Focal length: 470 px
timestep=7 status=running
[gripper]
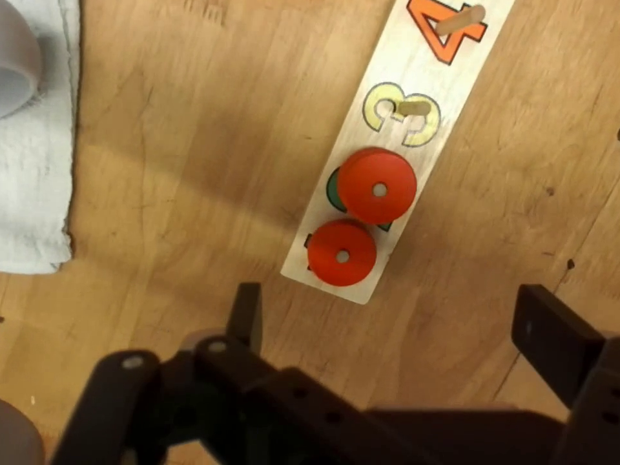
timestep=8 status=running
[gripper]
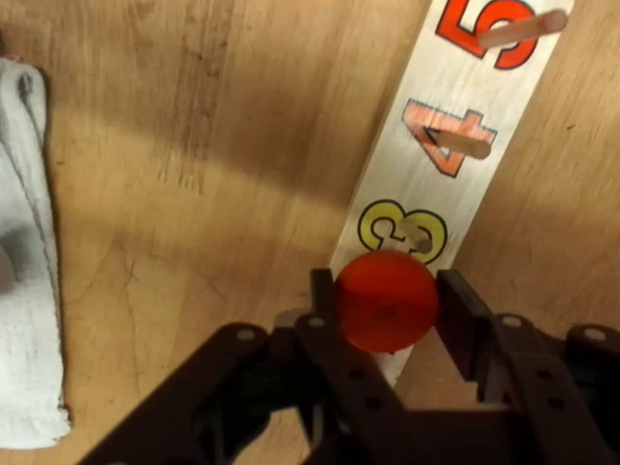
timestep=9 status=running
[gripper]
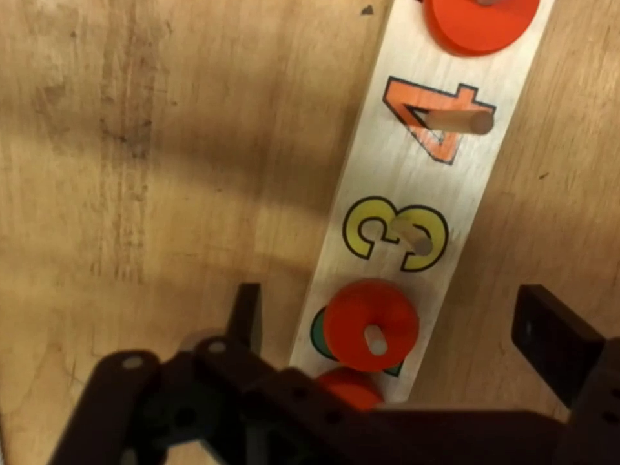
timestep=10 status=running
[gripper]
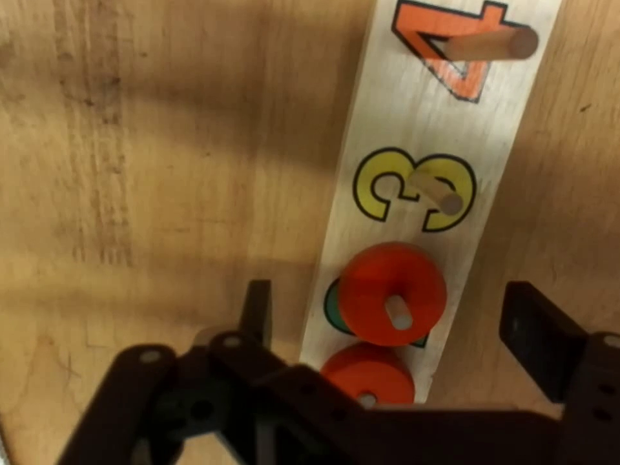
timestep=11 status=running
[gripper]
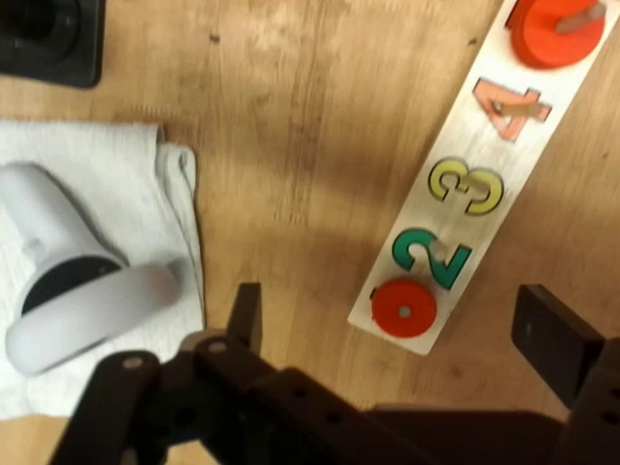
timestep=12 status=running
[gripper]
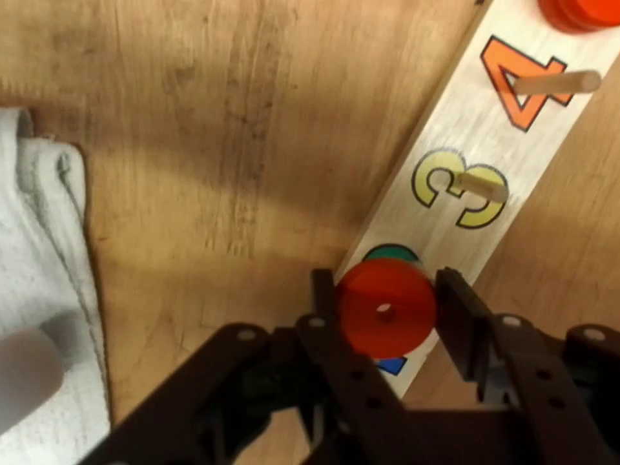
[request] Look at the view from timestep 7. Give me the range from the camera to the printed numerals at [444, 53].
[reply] Estimated at 23.6 cm.
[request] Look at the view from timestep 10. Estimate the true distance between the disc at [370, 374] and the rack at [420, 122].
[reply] Looks like 9.0 cm.
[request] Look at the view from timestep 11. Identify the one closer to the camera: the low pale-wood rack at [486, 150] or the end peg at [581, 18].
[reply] The end peg is the nearer one.
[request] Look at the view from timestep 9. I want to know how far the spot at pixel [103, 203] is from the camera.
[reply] The camera is 18.7 cm from the spot at pixel [103, 203].
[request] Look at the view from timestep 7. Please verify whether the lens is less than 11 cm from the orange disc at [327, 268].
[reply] no
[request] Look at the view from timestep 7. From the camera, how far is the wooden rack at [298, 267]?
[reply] The wooden rack at [298, 267] sits about 26.8 cm away.
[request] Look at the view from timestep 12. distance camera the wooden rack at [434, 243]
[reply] 20.7 cm or so.
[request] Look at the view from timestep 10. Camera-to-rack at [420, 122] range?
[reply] It's 15.8 cm away.
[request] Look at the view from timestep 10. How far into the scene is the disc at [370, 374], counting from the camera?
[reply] Its depth is about 17.2 cm.
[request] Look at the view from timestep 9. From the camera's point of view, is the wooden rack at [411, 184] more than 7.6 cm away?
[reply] yes
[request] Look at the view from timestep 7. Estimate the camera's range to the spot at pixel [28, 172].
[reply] 24.5 cm from the camera.
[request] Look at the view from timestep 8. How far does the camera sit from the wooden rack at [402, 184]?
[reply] Its depth is about 21.6 cm.
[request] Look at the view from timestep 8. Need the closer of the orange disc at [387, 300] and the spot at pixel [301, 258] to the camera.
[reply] The orange disc at [387, 300] is closer.
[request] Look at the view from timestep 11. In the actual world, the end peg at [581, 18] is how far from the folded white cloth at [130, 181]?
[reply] Roughly 24.5 cm in a straight line.
